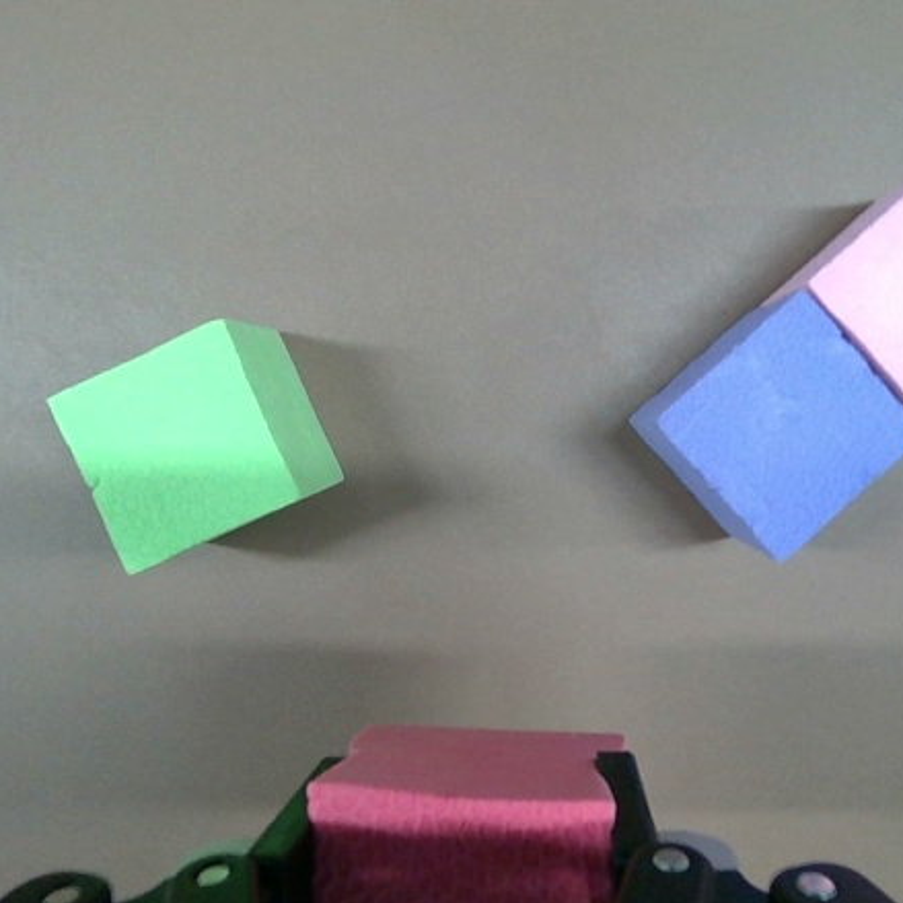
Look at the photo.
The purple block @ [784, 424] and the deep pink block @ [461, 856] are six inches apart.
In reality, the green block @ [196, 443] is three inches wide.
Of the deep pink block @ [461, 856] and the green block @ [196, 443], the more distant from the viewpoint is the green block.
